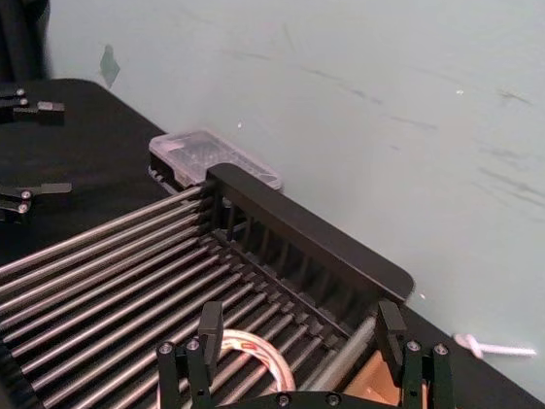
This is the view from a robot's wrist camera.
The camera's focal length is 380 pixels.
Need depth of point [253, 21] from the camera.
Answer:
427 millimeters
Need depth of the tape located at [256, 359] from the camera.
Answer:
303 millimeters
Need depth of point [234, 376] from the camera.
Answer:
291 millimeters
Need depth of point [515, 406] from the camera.
Answer:
313 millimeters
Need depth of point [417, 180] from the camera.
Answer:
347 millimeters
